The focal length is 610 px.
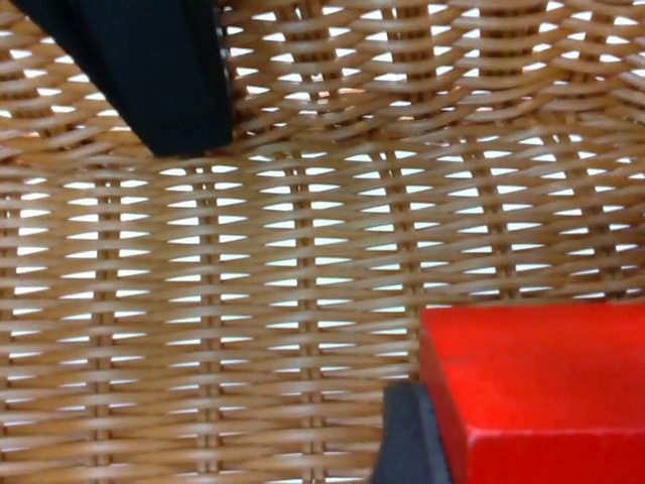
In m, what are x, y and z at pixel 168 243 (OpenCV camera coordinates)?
(-0.040, -0.004, 0.160)

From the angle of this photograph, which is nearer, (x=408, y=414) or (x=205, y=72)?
(x=408, y=414)

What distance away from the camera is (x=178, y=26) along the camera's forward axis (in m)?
0.125

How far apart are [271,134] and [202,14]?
0.042m

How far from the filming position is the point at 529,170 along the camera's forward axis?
0.528ft

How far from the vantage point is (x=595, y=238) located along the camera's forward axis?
0.512 ft

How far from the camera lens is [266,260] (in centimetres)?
15.9

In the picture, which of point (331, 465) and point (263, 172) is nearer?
point (331, 465)

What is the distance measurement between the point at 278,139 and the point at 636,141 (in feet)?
0.311

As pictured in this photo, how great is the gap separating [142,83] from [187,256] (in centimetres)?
4.5

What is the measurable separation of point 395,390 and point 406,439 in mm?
21

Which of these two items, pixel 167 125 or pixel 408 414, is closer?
pixel 408 414

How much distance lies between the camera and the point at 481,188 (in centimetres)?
16.2

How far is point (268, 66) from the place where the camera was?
0.148 meters

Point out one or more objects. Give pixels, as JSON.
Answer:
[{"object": "red block", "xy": [540, 394]}]

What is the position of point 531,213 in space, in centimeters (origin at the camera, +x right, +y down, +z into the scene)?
(5.4, -1.2, 15.8)

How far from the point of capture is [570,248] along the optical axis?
6.15 inches

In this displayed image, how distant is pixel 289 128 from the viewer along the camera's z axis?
0.164m
